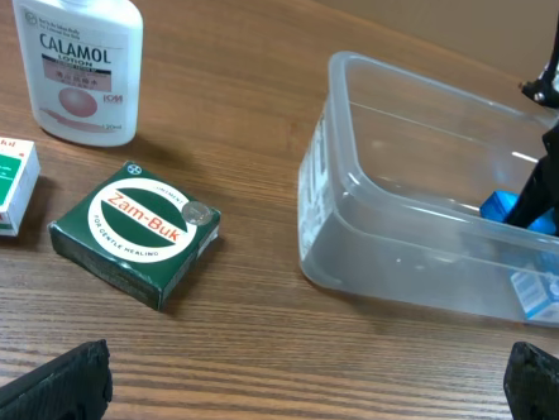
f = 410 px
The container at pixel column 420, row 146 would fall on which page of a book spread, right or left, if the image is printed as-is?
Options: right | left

right

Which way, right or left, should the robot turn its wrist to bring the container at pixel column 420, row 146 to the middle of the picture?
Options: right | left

right

